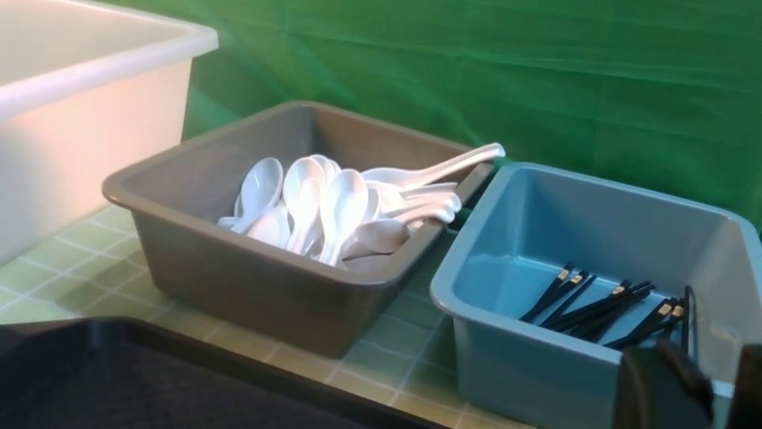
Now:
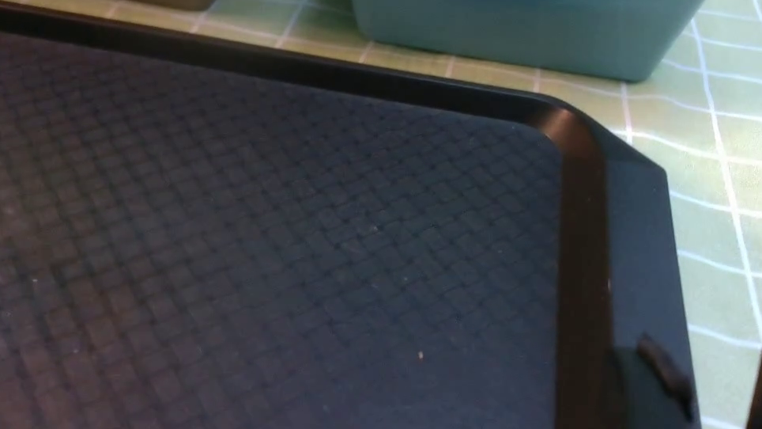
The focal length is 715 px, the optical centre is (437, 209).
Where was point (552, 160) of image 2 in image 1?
out of view
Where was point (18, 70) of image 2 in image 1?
[200, 401]
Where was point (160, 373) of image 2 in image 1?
out of view
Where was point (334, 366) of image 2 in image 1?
out of view
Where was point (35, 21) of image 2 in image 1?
[219, 360]
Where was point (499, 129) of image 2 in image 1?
out of view
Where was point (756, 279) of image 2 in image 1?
out of view
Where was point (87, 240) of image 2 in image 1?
out of view
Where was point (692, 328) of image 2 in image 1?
out of view
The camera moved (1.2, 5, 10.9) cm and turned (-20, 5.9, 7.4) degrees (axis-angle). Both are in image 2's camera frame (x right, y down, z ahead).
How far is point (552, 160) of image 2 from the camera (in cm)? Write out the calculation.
Same point in image 1: out of view, so can't triangulate
Depth ≈ 33.2 cm
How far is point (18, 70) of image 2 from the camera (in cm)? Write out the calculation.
Same point in image 1: (200, 401)
Lens distortion: small
Corrected for the turn = (200, 401) rotated by (20, -5.9, -7.4) degrees = (137, 183)
Disparity in x = 137 - 18 = 119 px
Pixels from centre = 137 - 437 = -300 px
Depth = (focal length · move right - pixels from centre · move ahead) / disparity = (715 · 1.2 - (-300) · 10.9) / 119 = (858 - (-3270)) / 119 = 4128 / 119 = 34.7 cm
